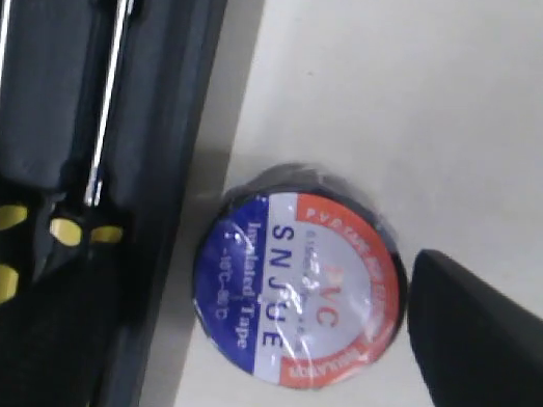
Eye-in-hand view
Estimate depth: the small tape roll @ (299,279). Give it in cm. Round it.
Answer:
Somewhere near 12 centimeters.
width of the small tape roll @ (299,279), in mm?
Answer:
I'd say 47 millimeters.
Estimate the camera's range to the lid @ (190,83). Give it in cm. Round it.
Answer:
I'd estimate 11 centimeters.
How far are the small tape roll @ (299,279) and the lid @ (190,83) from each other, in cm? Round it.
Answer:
It comes to 5 centimeters.
